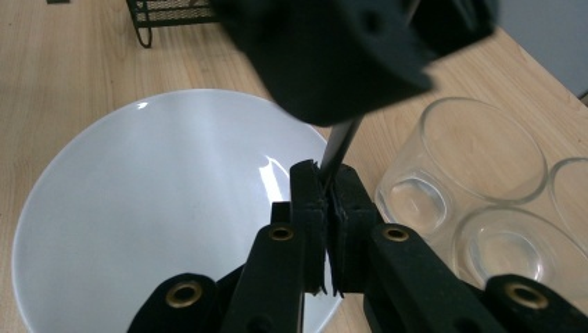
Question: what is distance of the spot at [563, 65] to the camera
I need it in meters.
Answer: 1.203 meters

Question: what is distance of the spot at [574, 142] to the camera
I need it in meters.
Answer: 0.305 meters

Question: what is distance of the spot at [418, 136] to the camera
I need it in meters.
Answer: 0.170 meters

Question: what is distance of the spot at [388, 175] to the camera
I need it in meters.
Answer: 0.222 meters

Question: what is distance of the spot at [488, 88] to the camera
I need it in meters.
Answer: 0.334 meters

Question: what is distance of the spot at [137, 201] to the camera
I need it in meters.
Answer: 0.201 meters

